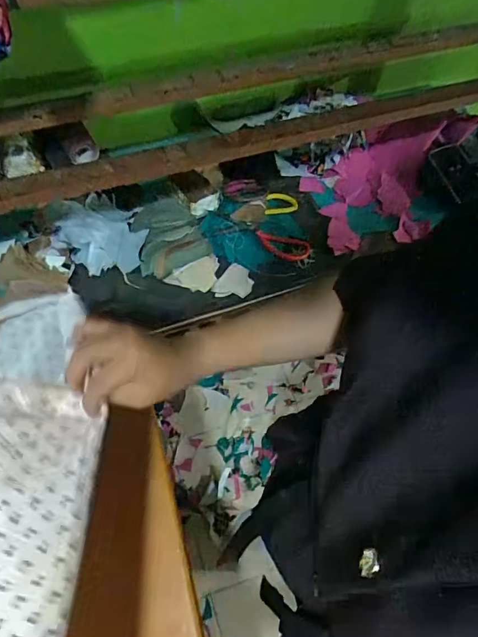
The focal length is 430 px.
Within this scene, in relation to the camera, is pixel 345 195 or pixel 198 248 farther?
pixel 345 195

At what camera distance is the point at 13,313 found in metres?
0.399

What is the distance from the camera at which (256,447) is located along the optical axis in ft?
4.281

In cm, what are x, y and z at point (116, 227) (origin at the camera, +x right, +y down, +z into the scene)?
(-23.1, -17.2, 82.0)

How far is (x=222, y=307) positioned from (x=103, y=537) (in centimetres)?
41.5

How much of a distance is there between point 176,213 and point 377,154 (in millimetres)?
462

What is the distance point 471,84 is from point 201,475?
112.5 cm

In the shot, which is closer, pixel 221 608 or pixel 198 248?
pixel 198 248

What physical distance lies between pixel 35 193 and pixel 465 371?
1.857ft

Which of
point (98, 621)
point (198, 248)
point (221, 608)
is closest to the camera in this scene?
point (98, 621)

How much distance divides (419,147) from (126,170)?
64.8 cm

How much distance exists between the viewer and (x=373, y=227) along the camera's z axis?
35.14 inches

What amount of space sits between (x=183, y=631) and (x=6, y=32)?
25.14 inches

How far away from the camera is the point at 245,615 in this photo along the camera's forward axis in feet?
3.639

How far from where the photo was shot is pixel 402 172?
0.917 m

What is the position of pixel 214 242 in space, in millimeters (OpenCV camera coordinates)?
(-47, -145, 829)

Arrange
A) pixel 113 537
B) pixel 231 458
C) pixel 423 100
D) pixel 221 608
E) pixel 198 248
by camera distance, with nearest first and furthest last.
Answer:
pixel 113 537, pixel 423 100, pixel 198 248, pixel 221 608, pixel 231 458

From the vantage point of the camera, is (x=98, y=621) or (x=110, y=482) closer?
(x=98, y=621)

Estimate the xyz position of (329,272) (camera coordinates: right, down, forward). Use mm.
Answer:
(175, -89, 840)

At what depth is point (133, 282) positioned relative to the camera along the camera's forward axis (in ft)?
2.632

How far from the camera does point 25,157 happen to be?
79.9 cm

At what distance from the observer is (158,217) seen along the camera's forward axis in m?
0.828

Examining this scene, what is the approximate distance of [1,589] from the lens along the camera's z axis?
26.2cm
